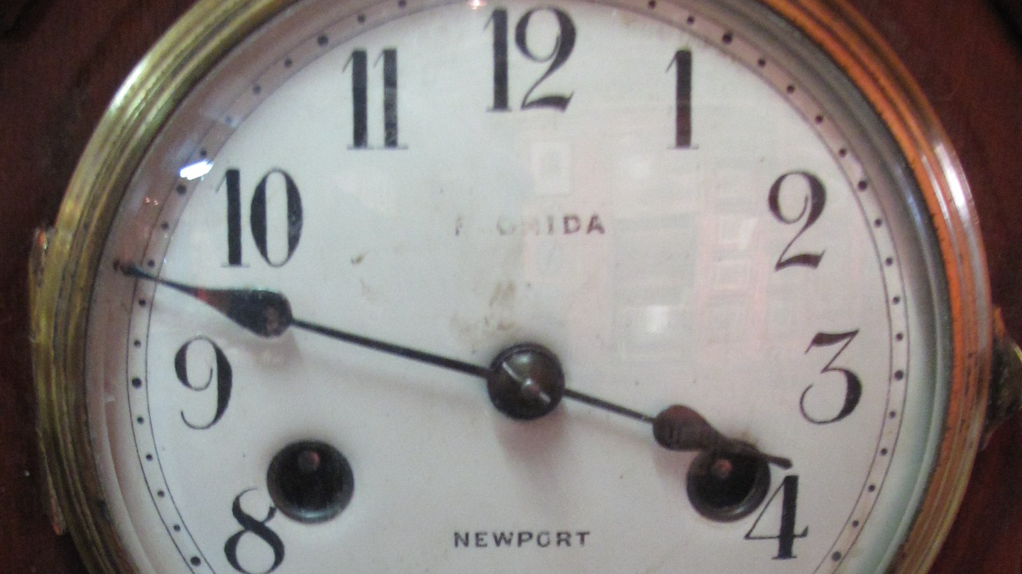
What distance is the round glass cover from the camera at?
44.0 cm

